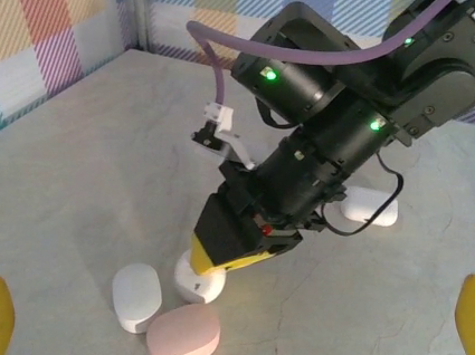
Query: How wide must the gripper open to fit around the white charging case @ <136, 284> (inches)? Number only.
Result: 1.6
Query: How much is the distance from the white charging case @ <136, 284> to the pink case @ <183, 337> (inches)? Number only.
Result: 2.6
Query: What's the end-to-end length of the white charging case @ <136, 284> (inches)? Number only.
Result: 2.3
